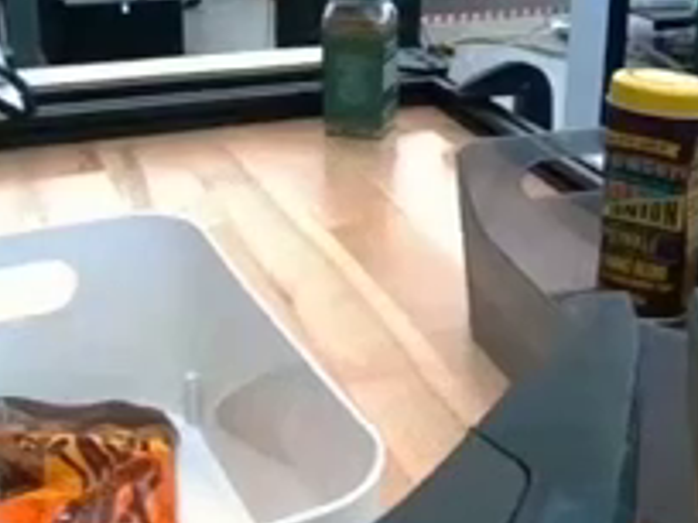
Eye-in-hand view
Prompt: what depth is the spot at <686, 476> at
(a) 72.0 cm
(b) 36.3 cm
(c) 18.3 cm
(d) 142.5 cm
Response: b

Prompt: how much behind the spot at <576, 415> is the spot at <381, 357>
(a) 82.6 cm
(b) 40.5 cm
Response: b

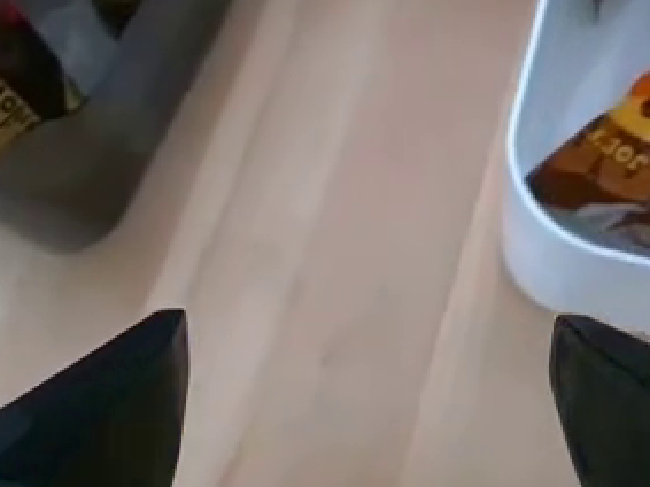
Prompt: what depth is the spot at <442, 44> at
(a) 40.5 cm
(b) 26.3 cm
Response: b

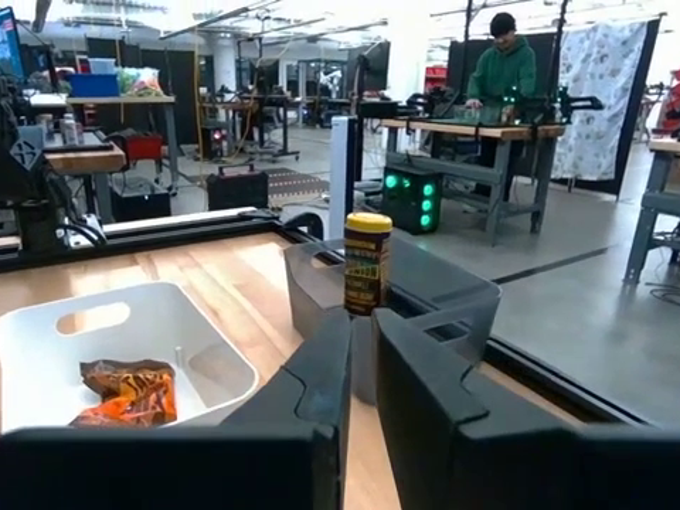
Prompt: what depth is the spot at <597, 75> at
(a) 94.0 cm
(b) 203.9 cm
(c) 442.3 cm
(d) 959.4 cm
Response: c

